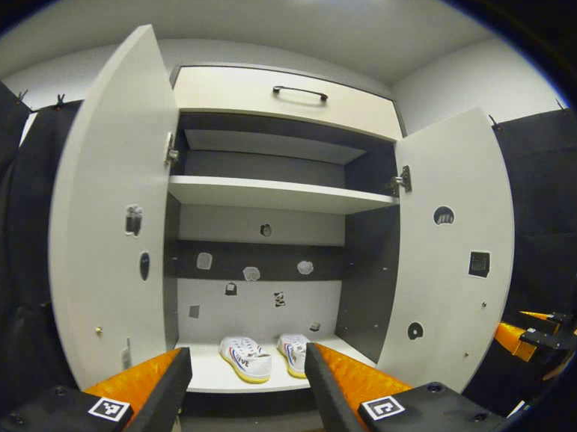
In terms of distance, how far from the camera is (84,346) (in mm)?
110

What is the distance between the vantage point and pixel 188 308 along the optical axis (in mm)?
618

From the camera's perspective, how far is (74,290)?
4.52 inches

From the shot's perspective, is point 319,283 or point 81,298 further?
point 319,283

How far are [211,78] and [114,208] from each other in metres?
0.398

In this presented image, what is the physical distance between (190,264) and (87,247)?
0.526 m

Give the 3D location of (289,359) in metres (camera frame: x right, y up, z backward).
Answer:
(0.019, -0.399, -0.492)

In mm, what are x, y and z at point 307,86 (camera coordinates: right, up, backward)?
(57, 340, -479)

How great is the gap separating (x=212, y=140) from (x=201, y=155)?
93 millimetres

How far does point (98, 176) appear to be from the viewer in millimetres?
153

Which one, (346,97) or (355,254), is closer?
(346,97)

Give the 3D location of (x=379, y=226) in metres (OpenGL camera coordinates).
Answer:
(0.250, -0.026, -0.620)

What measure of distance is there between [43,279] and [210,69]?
92.1 centimetres

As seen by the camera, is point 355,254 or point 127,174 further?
point 355,254

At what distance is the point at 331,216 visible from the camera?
798 mm

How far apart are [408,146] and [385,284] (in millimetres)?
394

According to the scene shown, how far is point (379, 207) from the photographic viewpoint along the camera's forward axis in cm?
62.1

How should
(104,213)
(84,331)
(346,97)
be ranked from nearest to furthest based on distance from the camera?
1. (84,331)
2. (104,213)
3. (346,97)

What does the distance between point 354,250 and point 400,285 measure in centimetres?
23.4

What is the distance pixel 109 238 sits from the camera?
0.184 m

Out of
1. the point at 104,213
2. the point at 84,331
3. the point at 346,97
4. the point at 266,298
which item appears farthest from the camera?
the point at 266,298

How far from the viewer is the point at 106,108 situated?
14.2cm

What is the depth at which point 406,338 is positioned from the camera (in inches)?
16.72
